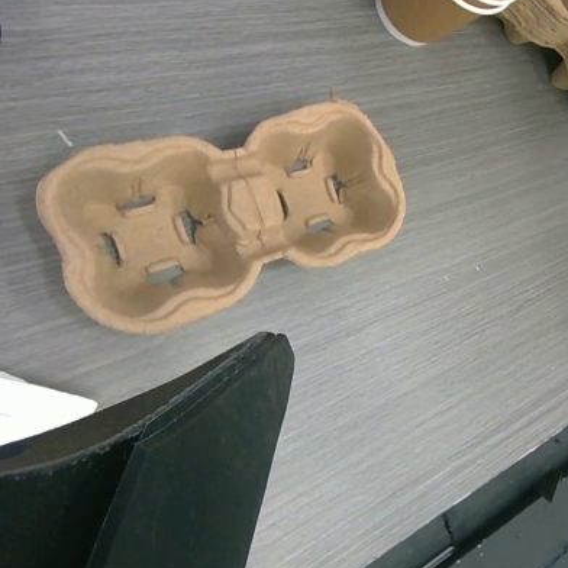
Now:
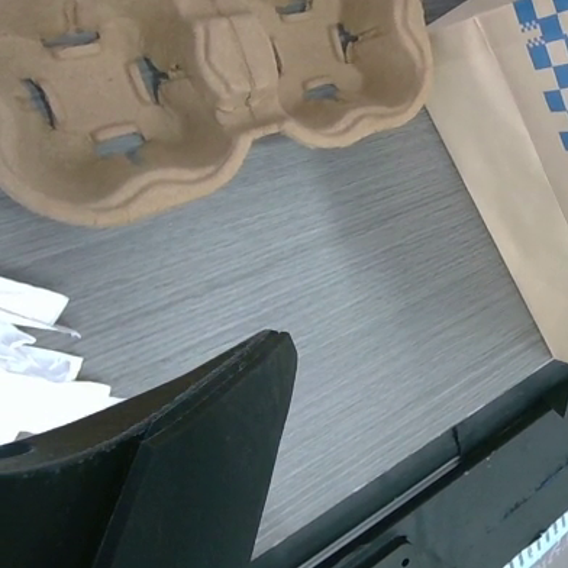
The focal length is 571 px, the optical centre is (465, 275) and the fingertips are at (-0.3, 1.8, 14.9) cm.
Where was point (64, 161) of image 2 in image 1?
[125, 289]
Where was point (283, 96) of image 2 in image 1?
[288, 231]
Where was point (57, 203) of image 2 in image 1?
[118, 317]
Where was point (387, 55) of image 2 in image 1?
[369, 195]
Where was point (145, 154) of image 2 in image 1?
[183, 280]
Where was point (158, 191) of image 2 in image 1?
[191, 306]
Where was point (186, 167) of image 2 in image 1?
[212, 287]
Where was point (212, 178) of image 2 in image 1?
[231, 294]
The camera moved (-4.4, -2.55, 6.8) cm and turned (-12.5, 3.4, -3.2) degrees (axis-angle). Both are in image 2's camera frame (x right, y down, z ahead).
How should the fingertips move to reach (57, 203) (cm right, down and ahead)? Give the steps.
In image 1: (118, 317)
Lens distortion: small
Without the rotation = (118, 317) rotated by (12.5, -3.4, 3.2) degrees = (67, 169)
Shift in y = 169 - 203 = -34 px
Pixels from centre = 169 - 275 = -106 px
Depth = (focal length * move down - pixels from centre * move ahead) / shift = (571 * (-2.55) - (-106) * 6.8) / (-34) = (-1456.05 - (-720.8)) / (-34) = -735.25 / (-34) = 21.6 cm
Right of the camera: about -15.6 cm
Down from the camera: about -2.8 cm
Offset = (right, down, depth) - fingertips = (-15.6, -2.8, 21.6) - (-0.3, 1.8, 14.9) = (-15.3, -4.6, 6.7) cm
Would closing now pinch that exact spot? no
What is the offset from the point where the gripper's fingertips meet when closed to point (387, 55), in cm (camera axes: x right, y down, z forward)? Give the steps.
In image 1: (369, 195)
Lens distortion: small
Without the rotation = (369, 195) rotated by (12.5, -3.4, 3.2) degrees = (336, 53)
Shift in x = 336 - 387 = -51 px
Pixels from centre = 336 - 465 = -129 px
Depth = (focal length * move right - pixels from centre * move ahead) / shift = (571 * (-4.4) - (-129) * 6.8) / (-51) = (-2512.4 - (-877.2)) / (-51) = -1635.2 / (-51) = 32.1 cm
Right of the camera = (x - centre x) * depth / focal length = (387 - 465) * 32.1 / 571 = -4.4 cm
Down from the camera = (y - centre y) * depth / focal length = (55 - 275) * 32.1 / 571 = -12.4 cm
Offset = (right, down, depth) - fingertips = (-4.4, -12.4, 32.1) - (-0.3, 1.8, 14.9) = (-4.1, -14.2, 17.2) cm
Would closing now pinch that exact spot? no
